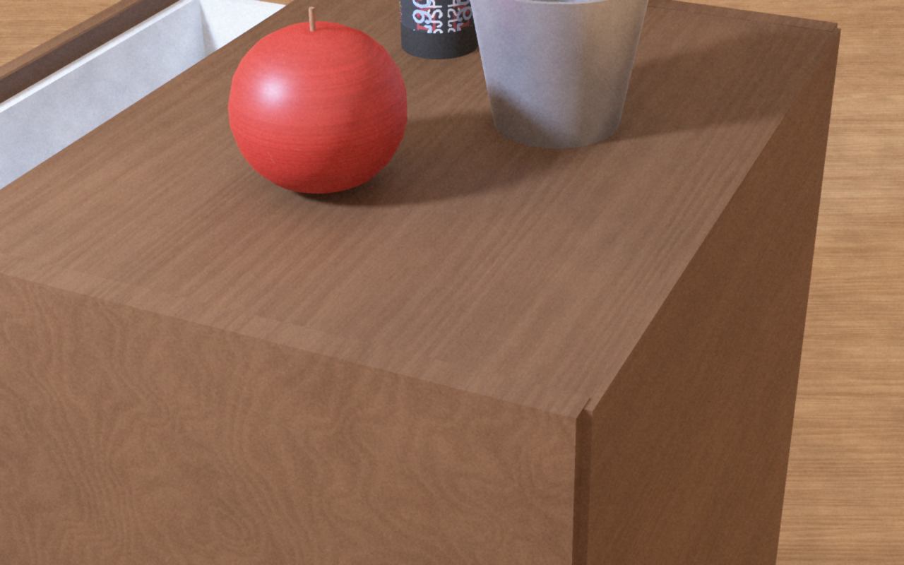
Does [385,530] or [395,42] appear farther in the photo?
[395,42]

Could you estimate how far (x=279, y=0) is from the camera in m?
2.27

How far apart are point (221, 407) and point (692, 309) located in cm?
20.2

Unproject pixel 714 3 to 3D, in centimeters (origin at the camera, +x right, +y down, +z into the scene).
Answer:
(39.1, -41.6, 222.1)

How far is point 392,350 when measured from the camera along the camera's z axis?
0.56 m

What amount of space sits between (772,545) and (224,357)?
0.54m

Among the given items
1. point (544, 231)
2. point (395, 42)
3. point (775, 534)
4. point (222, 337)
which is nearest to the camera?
point (222, 337)

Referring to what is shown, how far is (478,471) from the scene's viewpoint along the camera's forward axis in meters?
0.55

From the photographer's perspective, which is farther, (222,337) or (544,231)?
(544,231)

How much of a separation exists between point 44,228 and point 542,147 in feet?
0.76

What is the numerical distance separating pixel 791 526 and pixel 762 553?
251 millimetres

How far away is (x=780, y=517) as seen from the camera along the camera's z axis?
1.00 metres

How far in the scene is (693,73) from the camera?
77.9 cm

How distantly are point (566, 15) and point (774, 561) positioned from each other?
1.659ft

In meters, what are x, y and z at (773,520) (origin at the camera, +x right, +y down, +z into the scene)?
(0.211, 0.156, 0.977)

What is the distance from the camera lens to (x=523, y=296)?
1.935 ft

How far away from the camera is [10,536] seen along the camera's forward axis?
69.9 cm

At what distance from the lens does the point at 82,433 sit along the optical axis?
63.9 centimetres

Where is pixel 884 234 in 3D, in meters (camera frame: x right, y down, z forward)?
(0.467, -0.052, 1.609)

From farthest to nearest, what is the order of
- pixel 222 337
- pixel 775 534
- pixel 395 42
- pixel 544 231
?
pixel 775 534
pixel 395 42
pixel 544 231
pixel 222 337

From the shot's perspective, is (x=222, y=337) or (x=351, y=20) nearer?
(x=222, y=337)

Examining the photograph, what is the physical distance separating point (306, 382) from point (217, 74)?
276 mm

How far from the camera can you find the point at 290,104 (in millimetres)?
623
